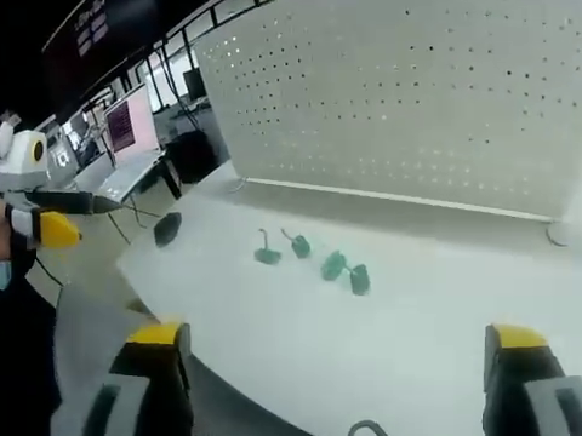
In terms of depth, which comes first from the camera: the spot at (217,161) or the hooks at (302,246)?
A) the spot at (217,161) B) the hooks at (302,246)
B
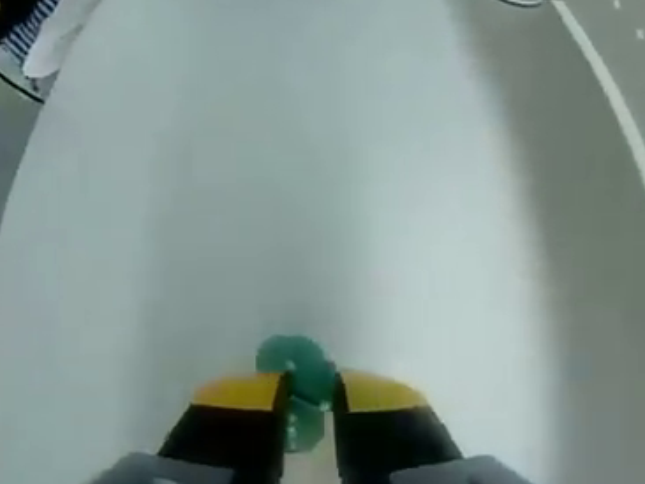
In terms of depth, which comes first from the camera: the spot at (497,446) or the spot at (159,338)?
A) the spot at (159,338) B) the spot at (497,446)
B
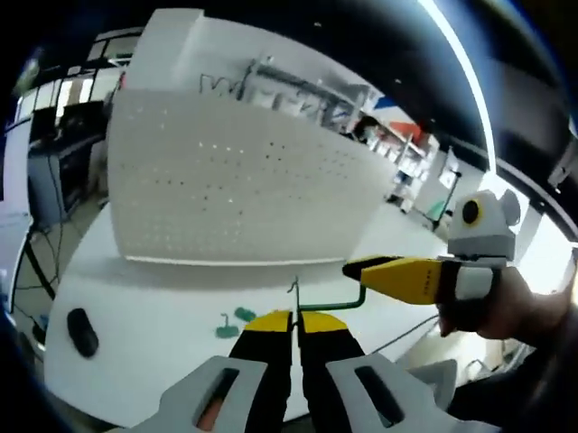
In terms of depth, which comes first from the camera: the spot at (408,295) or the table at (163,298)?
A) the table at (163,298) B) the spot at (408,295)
B
